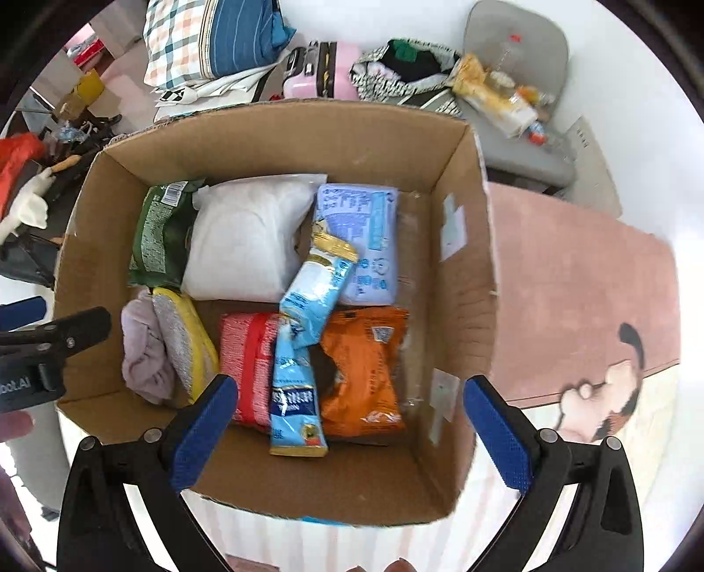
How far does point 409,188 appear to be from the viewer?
23.4cm

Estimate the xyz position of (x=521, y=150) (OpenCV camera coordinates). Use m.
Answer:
(0.489, -0.423, 0.580)

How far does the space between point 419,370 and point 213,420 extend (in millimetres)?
177

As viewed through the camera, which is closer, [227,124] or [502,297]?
[227,124]

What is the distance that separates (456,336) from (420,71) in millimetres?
861

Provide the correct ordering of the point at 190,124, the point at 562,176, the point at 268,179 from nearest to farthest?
1. the point at 190,124
2. the point at 268,179
3. the point at 562,176

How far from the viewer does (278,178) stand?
212mm

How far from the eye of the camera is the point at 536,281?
24.0 cm

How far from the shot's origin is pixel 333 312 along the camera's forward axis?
209mm

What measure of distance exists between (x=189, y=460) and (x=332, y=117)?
0.203m

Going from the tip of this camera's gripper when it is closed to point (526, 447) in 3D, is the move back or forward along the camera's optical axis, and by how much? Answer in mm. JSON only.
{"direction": "back", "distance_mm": 70}

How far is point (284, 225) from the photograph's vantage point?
0.198 m

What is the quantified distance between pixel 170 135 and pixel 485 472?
1.438 ft

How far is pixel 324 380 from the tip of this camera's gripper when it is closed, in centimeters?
7.5

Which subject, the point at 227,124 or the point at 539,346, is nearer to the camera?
the point at 227,124

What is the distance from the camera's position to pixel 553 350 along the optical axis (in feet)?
0.758

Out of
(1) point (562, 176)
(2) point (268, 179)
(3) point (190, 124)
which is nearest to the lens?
(3) point (190, 124)

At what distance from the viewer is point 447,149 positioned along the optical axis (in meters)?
0.175

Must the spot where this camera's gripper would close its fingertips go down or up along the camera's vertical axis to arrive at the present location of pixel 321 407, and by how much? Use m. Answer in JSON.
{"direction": "down", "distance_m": 0.042}

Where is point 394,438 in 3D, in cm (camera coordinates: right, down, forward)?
(3.8, 12.3, 21.3)

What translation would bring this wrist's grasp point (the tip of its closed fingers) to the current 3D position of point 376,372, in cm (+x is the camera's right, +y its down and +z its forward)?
(1.7, 1.6, 5.5)

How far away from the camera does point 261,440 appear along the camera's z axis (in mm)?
197

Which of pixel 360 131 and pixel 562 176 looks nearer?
pixel 360 131

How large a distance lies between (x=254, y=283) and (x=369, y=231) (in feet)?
0.309

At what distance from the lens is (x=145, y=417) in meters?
0.179

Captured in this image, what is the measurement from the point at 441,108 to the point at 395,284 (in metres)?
0.720

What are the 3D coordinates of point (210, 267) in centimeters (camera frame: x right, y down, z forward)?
(-11.0, -2.4, 19.2)
